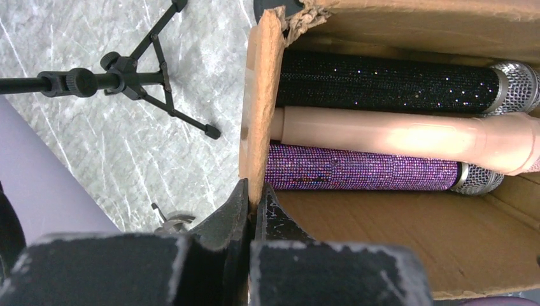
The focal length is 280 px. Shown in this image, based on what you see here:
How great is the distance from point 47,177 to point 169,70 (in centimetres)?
27.9

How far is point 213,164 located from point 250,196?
0.268m

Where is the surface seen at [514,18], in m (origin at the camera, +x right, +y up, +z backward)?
(0.095, 0.053, -0.106)

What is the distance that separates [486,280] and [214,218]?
0.586 feet

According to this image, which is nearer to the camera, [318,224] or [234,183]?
[318,224]

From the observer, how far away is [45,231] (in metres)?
0.394

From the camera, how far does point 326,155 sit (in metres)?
0.215

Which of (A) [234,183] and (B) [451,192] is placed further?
(A) [234,183]

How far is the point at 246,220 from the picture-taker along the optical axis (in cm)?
9.2

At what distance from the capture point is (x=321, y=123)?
20.1 cm

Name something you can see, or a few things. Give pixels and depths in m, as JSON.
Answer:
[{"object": "tripod stand", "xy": [137, 80], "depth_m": 0.277}]

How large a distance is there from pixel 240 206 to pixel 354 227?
0.125 m

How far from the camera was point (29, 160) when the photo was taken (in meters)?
0.428

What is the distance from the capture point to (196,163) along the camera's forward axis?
0.379m

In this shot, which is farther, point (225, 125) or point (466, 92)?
point (225, 125)

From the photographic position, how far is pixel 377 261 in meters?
0.032

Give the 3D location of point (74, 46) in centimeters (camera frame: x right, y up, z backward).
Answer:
(-26.7, 14.9, -37.2)

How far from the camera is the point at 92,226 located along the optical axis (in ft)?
1.470
